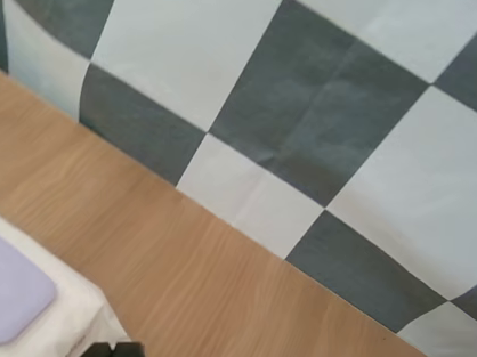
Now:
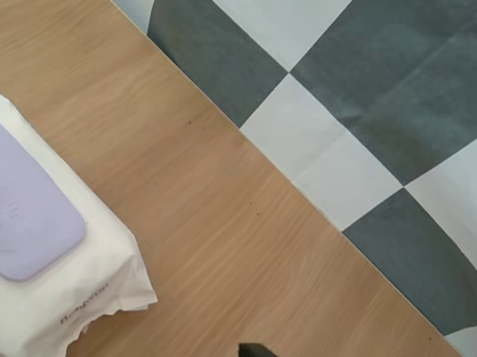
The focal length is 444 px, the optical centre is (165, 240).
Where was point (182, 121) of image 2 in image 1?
[124, 189]
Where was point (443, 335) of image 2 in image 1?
[395, 333]
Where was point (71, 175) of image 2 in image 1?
[34, 245]
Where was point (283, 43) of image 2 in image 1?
[198, 110]
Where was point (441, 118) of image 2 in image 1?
[337, 146]
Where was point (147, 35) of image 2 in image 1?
[79, 122]
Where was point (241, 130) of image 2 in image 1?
[177, 188]
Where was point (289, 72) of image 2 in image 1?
[207, 132]
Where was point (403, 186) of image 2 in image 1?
[324, 208]
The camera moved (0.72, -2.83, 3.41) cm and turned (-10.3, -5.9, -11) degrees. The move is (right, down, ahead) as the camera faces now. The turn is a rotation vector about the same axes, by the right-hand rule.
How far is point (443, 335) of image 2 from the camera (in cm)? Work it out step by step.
Match in image 1: (395, 333)
Lens distortion: small
Corrected for the turn = (395, 333) rotated by (10.3, 5.9, 11) degrees = (432, 303)
Shift in y = 303 - 335 = -32 px
Pixels from centre = 303 - 240 = 63 px
Depth = (focal length * move down - pixels from centre * move ahead) / shift = (444 * (-2.83) - 63 * 3.41) / (-32) = (-1256.52 - 214.83) / (-32) = -1471.35 / (-32) = 46.0 cm
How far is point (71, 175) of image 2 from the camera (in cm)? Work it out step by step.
Match in image 1: (34, 245)
Lens distortion: small
Corrected for the turn = (34, 245) rotated by (10.3, 5.9, 11) degrees = (89, 145)
Shift in y = 145 - 175 = -30 px
Pixels from centre = 145 - 240 = -95 px
Depth = (focal length * move down - pixels from centre * move ahead) / shift = (444 * (-2.83) - (-95) * 3.41) / (-30) = (-1256.52 - (-323.95)) / (-30) = -932.57 / (-30) = 31.1 cm
